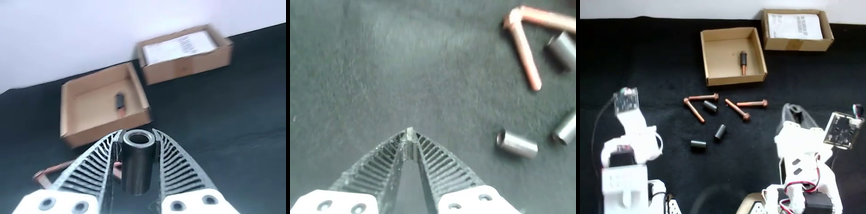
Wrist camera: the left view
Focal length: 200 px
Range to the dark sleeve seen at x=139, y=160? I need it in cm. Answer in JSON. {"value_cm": 12.0}
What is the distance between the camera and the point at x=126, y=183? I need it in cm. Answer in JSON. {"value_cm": 13.1}
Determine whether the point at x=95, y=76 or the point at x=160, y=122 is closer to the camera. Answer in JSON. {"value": "point at x=160, y=122"}
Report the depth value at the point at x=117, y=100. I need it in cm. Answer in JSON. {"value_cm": 41.2}
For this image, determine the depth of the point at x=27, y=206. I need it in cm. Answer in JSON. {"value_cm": 7.1}
